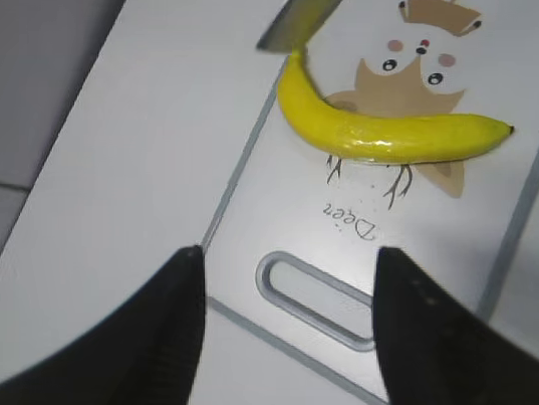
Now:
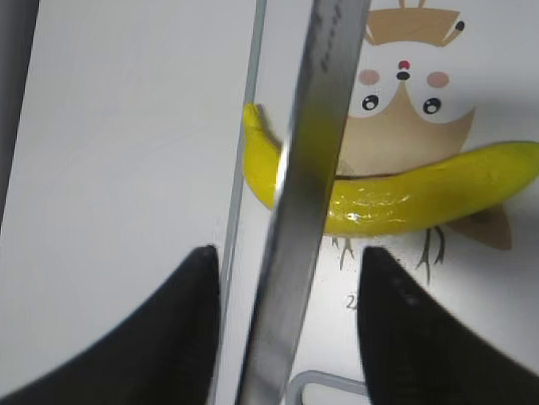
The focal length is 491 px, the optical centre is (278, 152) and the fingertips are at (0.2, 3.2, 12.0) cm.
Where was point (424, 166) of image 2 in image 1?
[413, 116]
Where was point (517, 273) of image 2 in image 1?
[459, 216]
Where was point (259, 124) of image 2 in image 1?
[300, 58]
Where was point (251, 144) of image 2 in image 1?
[289, 71]
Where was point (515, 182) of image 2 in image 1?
[475, 141]
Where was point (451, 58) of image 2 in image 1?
[462, 47]
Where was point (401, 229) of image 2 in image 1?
[382, 158]
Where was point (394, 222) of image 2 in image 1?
[379, 151]
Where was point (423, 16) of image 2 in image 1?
[451, 9]
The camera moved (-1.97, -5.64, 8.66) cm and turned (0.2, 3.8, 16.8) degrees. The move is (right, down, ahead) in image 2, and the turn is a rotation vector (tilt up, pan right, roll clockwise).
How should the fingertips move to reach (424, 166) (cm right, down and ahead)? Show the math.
Match in image 1: (413, 116)
Lens distortion: small
Without the rotation = (413, 116) rotated by (-0.2, -3.8, -16.8) degrees = (363, 86)
Shift in y = 86 - 166 = -80 px
Pixels from centre = 86 - 152 = -66 px
Depth = (focal length · move down - pixels from centre · move ahead) / shift = (491 · (-5.64) - (-66) · 8.66) / (-80) = (-2769.24 - (-571.56)) / (-80) = -2197.68 / (-80) = 27.5 cm
Right of the camera = (x - centre x) · depth / focal length = (424 - 278) · 27.5 / 491 = 8.2 cm
Down from the camera = (y - centre y) · depth / focal length = (166 - 152) · 27.5 / 491 = 0.8 cm
From the fingertips = (right, down, depth) - fingertips = (8.2, 0.8, 27.5) - (0.2, 3.2, 12.0) = (8.0, -2.4, 15.5) cm
If I closed now, would that point be between the fingertips? no
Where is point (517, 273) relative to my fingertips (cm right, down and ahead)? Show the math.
Match in image 1: (459, 216)
Lens distortion: small
Without the rotation = (459, 216) rotated by (-0.2, -3.8, -16.8) degrees = (434, 167)
Shift in y = 167 - 273 = -106 px
Pixels from centre = 167 - 152 = 15 px
Depth = (focal length · move down - pixels from centre · move ahead) / shift = (491 · (-5.64) - 15 · 8.66) / (-106) = (-2769.24 - 129.9) / (-106) = -2899.14 / (-106) = 27.4 cm
Right of the camera = (x - centre x) · depth / focal length = (517 - 278) · 27.4 / 491 = 13.3 cm
Down from the camera = (y - centre y) · depth / focal length = (273 - 152) · 27.4 / 491 = 6.8 cm
From the fingertips = (right, down, depth) - fingertips = (13.3, 6.8, 27.4) - (0.2, 3.2, 12.0) = (13.1, 3.6, 15.4) cm
If I closed now, would that point be between the fingertips? no
